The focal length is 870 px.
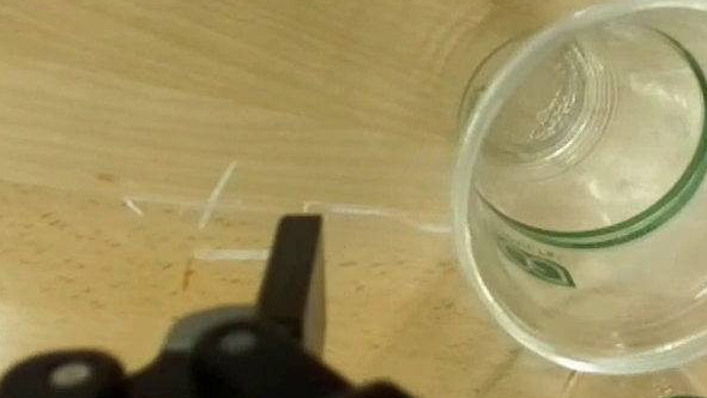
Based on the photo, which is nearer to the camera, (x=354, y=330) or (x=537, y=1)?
(x=537, y=1)

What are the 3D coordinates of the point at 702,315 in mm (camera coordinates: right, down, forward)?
(141, 47, 343)

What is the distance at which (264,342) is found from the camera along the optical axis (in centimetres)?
11.4

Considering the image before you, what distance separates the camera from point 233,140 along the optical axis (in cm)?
30.6

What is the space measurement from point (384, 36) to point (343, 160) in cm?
4.6

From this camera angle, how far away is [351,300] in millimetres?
331

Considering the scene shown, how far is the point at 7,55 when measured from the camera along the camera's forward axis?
290 millimetres

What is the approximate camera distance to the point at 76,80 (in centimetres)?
29.5

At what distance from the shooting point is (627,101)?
312 millimetres

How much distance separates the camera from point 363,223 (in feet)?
1.051

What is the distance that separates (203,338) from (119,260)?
0.211 m

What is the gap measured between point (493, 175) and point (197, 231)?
0.108m

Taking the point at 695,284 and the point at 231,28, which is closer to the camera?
the point at 231,28

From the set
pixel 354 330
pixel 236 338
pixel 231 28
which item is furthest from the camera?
pixel 354 330

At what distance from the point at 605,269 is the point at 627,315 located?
0.078ft

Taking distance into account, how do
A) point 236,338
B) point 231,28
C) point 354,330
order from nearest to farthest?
point 236,338 < point 231,28 < point 354,330

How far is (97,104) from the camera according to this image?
0.298 meters

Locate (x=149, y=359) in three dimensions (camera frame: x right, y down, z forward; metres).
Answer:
(-0.075, 0.059, 0.333)

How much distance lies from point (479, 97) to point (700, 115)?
85 millimetres

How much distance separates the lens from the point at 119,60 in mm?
293

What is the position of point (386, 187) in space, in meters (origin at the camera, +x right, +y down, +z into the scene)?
(0.012, -0.004, 0.316)

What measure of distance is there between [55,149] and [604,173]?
194 mm

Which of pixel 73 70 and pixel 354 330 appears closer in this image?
pixel 73 70
